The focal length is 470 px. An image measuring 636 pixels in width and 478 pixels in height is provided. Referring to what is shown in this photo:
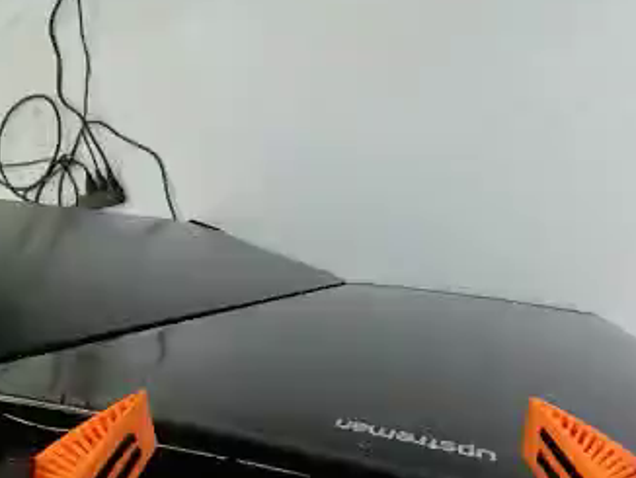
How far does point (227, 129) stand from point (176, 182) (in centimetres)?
17.2

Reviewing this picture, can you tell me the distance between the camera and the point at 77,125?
1229 mm

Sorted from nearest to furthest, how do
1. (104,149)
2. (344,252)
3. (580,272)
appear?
(580,272) → (344,252) → (104,149)

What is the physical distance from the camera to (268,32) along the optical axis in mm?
1051

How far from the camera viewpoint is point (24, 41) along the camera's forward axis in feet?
4.23

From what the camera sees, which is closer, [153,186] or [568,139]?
[568,139]

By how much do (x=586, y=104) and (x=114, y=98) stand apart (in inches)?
39.98

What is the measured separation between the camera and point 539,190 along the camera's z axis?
0.85m

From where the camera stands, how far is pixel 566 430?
143 millimetres

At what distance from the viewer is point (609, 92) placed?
818 mm

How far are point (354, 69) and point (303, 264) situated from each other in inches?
15.74

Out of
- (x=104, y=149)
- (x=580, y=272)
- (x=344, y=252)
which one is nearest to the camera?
(x=580, y=272)

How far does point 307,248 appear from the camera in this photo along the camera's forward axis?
1001 mm

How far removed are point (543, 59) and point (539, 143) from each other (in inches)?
5.74

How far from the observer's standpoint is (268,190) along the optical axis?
103.8 cm

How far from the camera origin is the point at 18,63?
4.245 feet

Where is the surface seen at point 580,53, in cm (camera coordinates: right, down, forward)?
(45.8, -31.9, 83.9)

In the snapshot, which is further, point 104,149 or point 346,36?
point 104,149

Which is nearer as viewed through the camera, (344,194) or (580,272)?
(580,272)

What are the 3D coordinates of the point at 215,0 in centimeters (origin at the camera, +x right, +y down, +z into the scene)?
(-21.6, -50.3, 109.8)

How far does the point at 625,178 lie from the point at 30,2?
1413 millimetres

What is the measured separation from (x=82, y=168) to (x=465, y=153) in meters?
0.92

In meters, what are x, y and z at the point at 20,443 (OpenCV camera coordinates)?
(-0.133, 0.092, 0.205)
